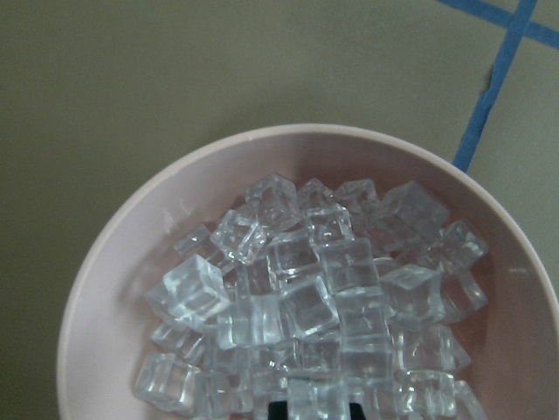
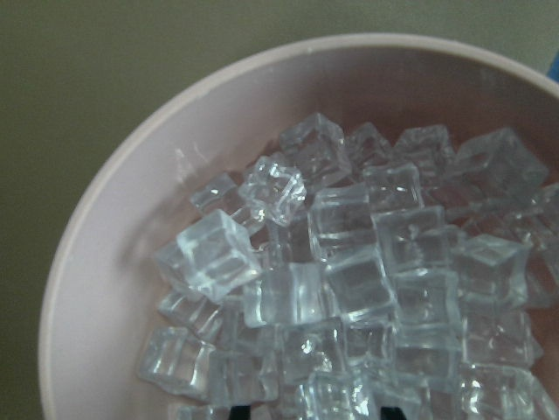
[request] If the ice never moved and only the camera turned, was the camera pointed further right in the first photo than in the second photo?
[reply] no
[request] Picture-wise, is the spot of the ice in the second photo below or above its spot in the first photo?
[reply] below
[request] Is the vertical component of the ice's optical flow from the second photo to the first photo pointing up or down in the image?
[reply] up
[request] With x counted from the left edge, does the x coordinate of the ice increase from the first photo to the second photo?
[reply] no
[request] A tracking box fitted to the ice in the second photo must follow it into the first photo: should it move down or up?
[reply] up
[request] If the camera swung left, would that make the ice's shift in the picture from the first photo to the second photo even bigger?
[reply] no
